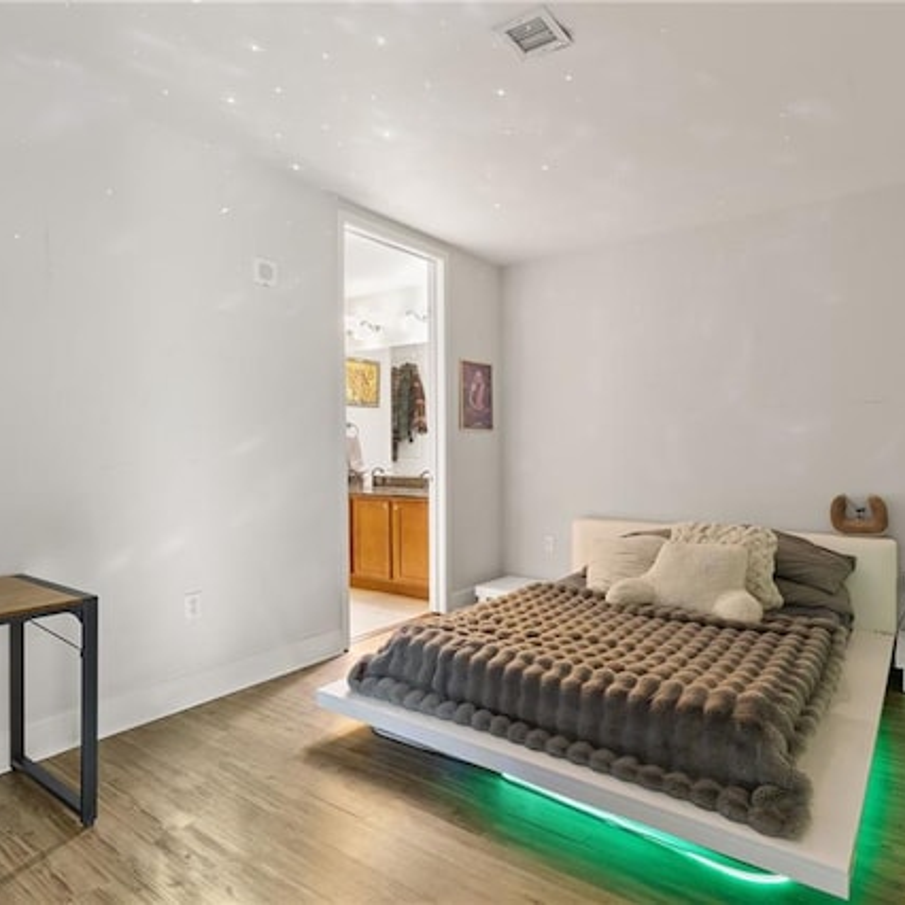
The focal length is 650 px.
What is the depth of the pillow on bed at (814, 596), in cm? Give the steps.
Opposite edges: (779, 592), (851, 600)
True size ≈ 34.9 cm
Apparent size = √((851 - 779)² + (600 - 592)²) = 72 px
Distance = focal length × true size / apparent size = 650 × 34.9 / 72 = 315.1 cm
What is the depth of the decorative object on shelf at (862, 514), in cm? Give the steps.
Opposite edges: (829, 514), (889, 514)
True size ≈ 31.4 cm
Apparent size = 889 - 829 = 60 px
Distance = focal length × true size / apparent size = 650 × 31.4 / 60 = 340.2 cm
